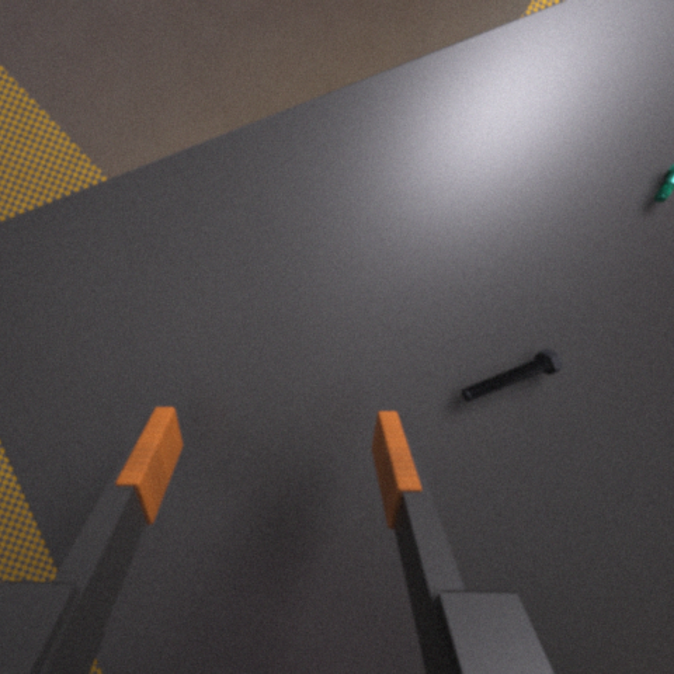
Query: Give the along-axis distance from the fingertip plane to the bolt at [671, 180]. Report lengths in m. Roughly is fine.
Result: 0.11 m.
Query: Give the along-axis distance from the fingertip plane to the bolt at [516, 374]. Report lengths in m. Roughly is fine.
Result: 0.04 m.
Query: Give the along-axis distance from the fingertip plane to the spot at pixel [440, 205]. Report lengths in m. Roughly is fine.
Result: 0.10 m.
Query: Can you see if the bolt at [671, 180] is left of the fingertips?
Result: No.
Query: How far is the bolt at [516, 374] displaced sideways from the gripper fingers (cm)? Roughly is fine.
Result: Right: 12 cm.
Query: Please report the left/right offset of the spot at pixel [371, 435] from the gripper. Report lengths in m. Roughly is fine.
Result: Right: 0.05 m.
